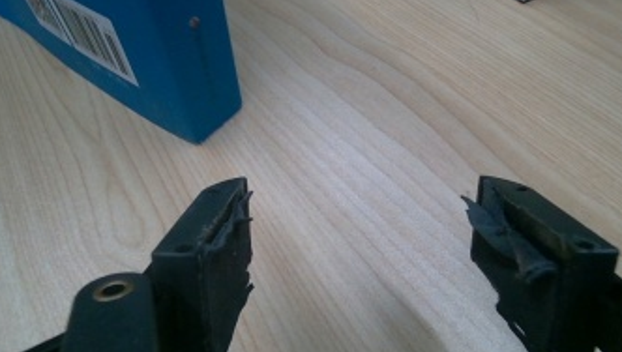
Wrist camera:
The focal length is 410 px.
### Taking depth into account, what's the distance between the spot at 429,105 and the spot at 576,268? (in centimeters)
Approximately 12.0 cm.

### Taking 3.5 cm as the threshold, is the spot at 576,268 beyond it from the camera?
Yes.

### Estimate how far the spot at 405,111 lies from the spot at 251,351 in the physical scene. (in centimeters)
Approximately 11.2 cm.

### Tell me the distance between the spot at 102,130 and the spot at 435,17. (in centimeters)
Approximately 17.1 cm.

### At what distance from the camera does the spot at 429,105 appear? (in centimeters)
Approximately 17.5 cm.

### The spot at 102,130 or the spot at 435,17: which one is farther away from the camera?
The spot at 435,17.

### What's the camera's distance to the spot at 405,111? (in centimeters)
Approximately 17.3 cm.

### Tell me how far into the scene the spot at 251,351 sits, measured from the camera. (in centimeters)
Approximately 11.7 cm.

